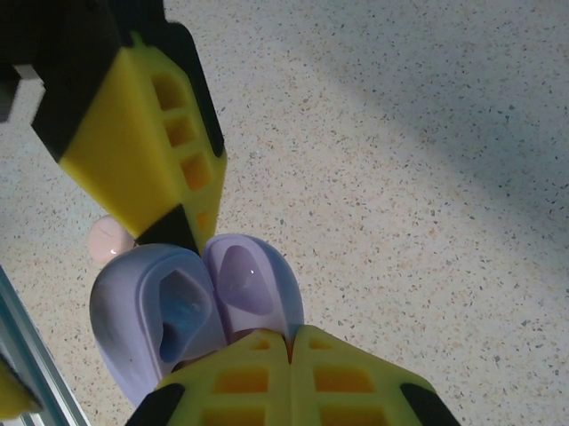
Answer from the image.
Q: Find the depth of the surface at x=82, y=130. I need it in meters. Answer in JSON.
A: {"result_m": 0.088}
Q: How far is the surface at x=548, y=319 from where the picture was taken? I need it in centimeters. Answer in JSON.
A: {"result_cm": 23.6}
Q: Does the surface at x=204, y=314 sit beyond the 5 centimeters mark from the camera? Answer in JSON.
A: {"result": true}
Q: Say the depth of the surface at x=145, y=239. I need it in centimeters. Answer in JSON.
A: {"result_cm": 10.4}
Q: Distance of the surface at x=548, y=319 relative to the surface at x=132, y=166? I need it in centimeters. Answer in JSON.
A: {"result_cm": 27.7}
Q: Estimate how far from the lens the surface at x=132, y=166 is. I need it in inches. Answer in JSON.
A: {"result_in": 3.6}
